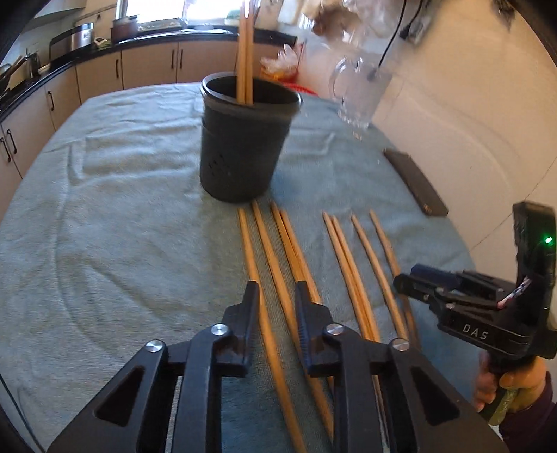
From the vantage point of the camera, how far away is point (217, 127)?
144mm

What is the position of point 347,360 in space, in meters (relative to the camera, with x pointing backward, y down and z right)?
(-0.060, 0.045, 0.024)

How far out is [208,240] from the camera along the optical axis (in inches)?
6.80

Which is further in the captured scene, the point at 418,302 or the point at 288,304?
the point at 418,302

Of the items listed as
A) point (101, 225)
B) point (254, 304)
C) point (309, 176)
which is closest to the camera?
point (254, 304)

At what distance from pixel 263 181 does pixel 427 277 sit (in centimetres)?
18.6

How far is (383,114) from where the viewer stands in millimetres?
558

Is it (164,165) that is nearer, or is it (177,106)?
(164,165)

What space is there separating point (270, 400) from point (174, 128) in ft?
1.071

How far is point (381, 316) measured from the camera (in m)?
0.167

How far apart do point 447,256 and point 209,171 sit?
1.074 ft

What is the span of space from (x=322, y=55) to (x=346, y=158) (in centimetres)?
86.1

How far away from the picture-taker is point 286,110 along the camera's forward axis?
0.140 m

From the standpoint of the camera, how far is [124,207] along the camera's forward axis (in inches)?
6.58

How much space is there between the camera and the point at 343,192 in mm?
257

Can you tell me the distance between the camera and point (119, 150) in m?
0.210

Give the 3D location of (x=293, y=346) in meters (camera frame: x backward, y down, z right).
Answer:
(-0.137, 0.085, 0.011)
